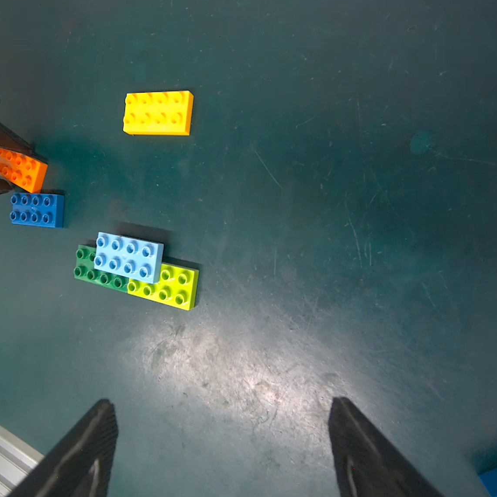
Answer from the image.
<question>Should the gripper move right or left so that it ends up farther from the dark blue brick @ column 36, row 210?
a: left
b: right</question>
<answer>b</answer>
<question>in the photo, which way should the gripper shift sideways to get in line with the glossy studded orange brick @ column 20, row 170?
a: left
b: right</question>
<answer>a</answer>
